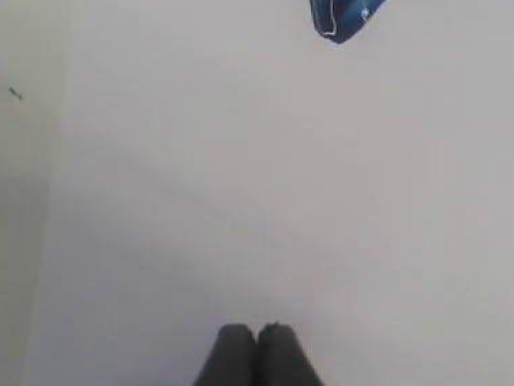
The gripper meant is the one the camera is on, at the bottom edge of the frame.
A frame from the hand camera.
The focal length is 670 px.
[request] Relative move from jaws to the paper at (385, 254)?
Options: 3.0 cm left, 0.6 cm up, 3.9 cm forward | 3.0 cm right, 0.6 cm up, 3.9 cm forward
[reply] 3.0 cm right, 0.6 cm up, 3.9 cm forward
